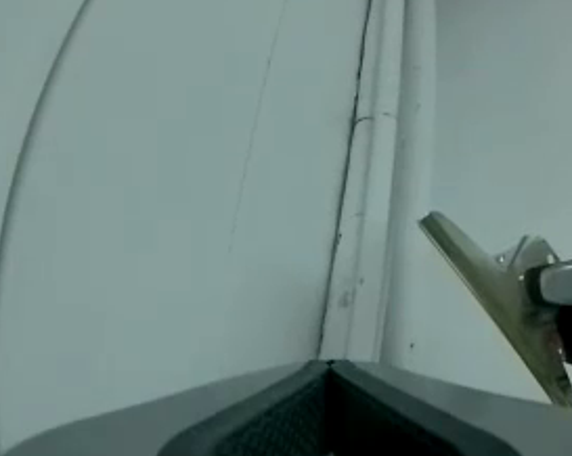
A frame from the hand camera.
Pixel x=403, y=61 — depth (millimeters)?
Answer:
829 millimeters
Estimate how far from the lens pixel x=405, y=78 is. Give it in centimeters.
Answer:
81.5 centimeters
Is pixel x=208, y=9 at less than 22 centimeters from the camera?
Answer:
no
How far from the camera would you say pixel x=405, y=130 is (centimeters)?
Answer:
78.9 centimeters
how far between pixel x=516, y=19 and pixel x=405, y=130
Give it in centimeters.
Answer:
63.6 centimeters
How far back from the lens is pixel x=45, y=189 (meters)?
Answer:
0.300 meters
